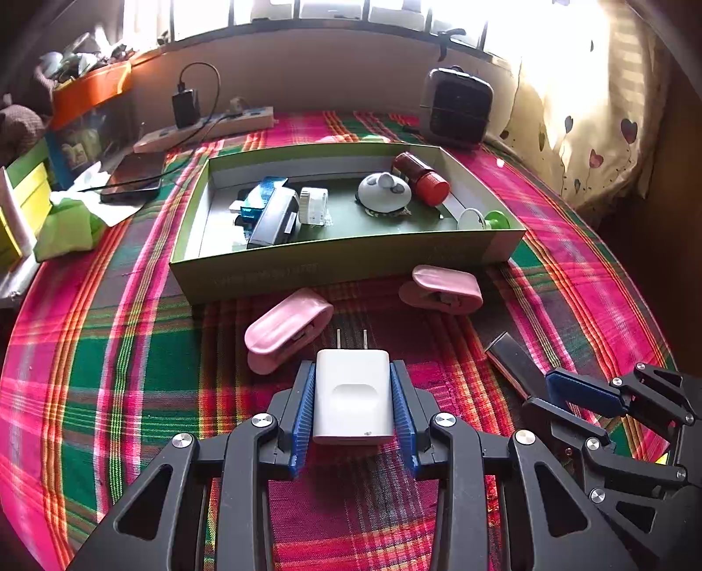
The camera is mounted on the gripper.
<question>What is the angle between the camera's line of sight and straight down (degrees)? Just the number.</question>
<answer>41</answer>
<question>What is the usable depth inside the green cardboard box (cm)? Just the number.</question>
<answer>3.4</answer>
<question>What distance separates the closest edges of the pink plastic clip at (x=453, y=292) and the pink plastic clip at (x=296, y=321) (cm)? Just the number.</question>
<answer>4.3</answer>
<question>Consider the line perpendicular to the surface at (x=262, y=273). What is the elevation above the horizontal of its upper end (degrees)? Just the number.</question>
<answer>1</answer>
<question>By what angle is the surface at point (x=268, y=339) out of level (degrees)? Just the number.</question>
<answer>5</answer>
